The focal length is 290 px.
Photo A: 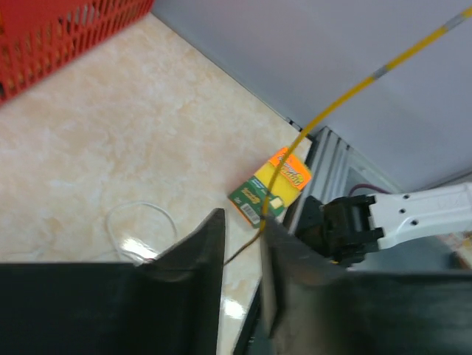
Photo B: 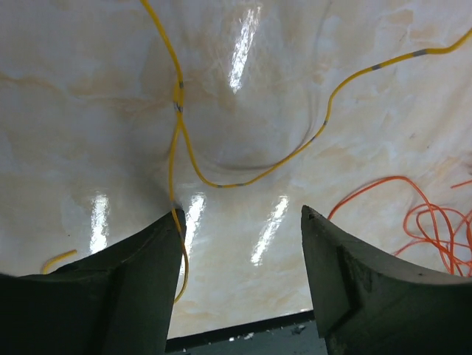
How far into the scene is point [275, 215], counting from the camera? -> 0.179 meters.
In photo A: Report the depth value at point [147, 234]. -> 0.389 meters.
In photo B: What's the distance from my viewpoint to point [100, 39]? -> 0.093 meters.
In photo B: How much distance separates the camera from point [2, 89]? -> 0.091 meters.
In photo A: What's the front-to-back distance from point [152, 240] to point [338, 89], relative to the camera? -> 0.219 meters.
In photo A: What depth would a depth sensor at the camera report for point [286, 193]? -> 0.450 meters.
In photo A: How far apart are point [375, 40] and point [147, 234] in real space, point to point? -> 0.507 meters.
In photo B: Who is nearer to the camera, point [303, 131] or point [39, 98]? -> Point [39, 98].
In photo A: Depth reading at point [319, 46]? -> 0.561 meters.
